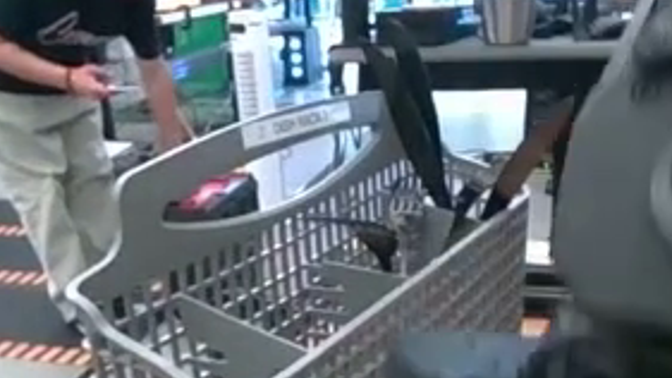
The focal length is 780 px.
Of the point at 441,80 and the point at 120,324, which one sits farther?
the point at 441,80

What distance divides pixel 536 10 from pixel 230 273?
3.145ft

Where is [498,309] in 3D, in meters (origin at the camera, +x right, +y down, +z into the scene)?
(0.105, 0.078, 0.491)

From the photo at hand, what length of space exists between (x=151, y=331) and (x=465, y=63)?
0.857 metres

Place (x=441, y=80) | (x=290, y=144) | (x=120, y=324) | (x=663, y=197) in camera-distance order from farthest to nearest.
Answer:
(x=441, y=80)
(x=290, y=144)
(x=120, y=324)
(x=663, y=197)

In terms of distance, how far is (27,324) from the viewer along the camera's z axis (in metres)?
2.665

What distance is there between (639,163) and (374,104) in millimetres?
328

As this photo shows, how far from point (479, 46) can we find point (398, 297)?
86.7cm

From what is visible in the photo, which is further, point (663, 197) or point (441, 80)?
point (441, 80)

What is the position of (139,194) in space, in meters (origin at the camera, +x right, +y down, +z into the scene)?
(-0.088, 0.003, 0.357)

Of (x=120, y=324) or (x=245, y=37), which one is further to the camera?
(x=245, y=37)

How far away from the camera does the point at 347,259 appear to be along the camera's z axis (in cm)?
48.8

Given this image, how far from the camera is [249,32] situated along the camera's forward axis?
3.476 meters

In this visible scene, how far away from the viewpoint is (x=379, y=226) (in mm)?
500

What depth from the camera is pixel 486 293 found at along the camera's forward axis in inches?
18.34

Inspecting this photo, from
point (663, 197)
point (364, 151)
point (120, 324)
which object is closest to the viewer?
point (663, 197)

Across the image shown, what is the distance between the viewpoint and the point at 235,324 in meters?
0.355

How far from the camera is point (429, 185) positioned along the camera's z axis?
20.00 inches

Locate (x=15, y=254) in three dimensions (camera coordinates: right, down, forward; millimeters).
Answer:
(-1350, 283, 3316)

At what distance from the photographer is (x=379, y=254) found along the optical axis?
1.630 ft

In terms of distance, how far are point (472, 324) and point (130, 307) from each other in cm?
20.6

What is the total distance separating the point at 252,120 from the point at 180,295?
0.335 feet

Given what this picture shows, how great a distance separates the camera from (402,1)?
4.126 feet
